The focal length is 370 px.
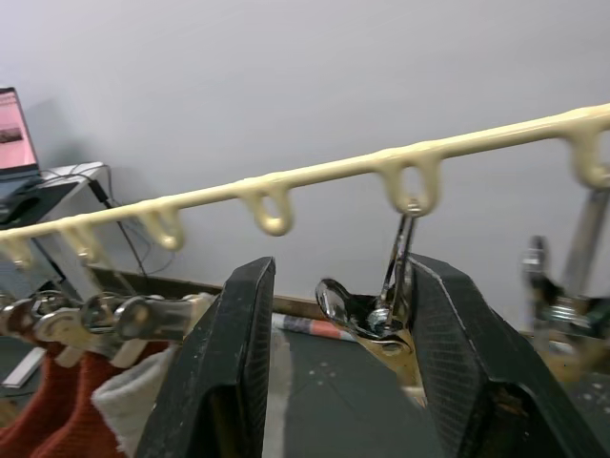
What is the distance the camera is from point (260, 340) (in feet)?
0.242

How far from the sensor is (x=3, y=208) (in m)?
0.853

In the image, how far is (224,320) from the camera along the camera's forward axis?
0.071 meters

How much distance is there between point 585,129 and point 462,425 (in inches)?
2.61

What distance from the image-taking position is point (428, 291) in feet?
0.278

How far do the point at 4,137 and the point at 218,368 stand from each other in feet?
3.952

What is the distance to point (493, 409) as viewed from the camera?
6.1 centimetres

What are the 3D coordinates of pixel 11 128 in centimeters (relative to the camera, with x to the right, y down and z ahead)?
(-75.6, -25.8, 94.6)

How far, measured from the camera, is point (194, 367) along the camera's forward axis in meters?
0.063

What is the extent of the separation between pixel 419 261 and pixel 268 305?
0.038 meters

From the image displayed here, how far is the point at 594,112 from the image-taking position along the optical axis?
0.079 m

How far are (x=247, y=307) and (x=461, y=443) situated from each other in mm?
47

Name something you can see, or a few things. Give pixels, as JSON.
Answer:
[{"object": "empty dark metal clip", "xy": [381, 309]}]

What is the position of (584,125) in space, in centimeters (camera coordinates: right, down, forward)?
(6.0, -2.2, 7.9)

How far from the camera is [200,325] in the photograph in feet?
0.238
